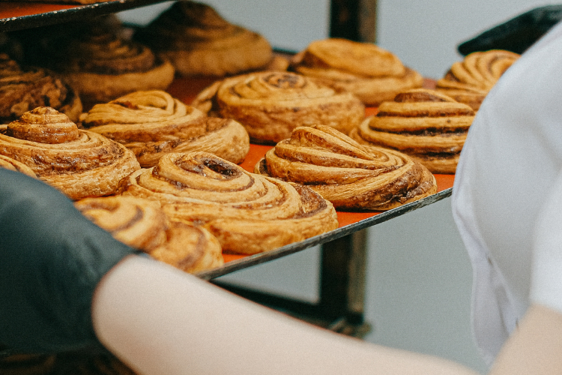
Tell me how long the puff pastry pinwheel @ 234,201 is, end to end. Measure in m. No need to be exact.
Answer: About 0.12 metres
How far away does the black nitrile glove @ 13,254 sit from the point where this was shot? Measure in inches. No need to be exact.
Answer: About 25 inches
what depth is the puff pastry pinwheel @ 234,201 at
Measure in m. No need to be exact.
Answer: About 0.80 metres
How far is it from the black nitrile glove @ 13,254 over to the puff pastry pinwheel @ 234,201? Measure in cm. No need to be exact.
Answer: About 20 centimetres
